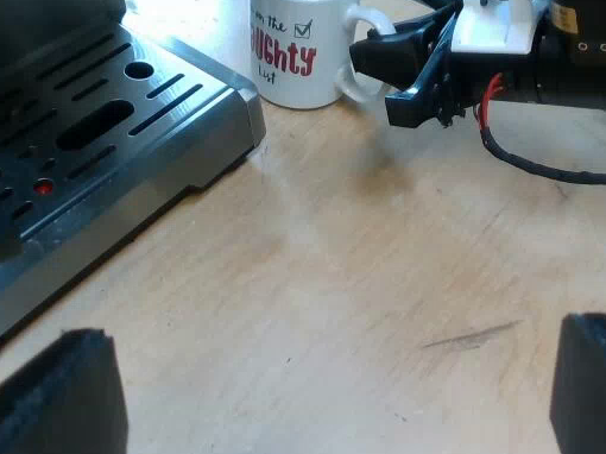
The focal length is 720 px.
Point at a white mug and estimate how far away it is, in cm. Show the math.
Pixel: (307, 11)
Opposite edges: (251, 28), (392, 23)
Span in pixels = sqrt((392 - 251)**2 + (28 - 23)**2) = 141 px
True span ~ 10.3 cm
Depth = focal length * true span / span in pixels = 720 * 10.3 / 141 = 52.6 cm
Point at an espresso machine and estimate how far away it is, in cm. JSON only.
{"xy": [75, 124], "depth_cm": 43.5}
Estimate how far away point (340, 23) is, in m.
0.501
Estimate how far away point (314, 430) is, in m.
0.384
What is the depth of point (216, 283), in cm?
44.0
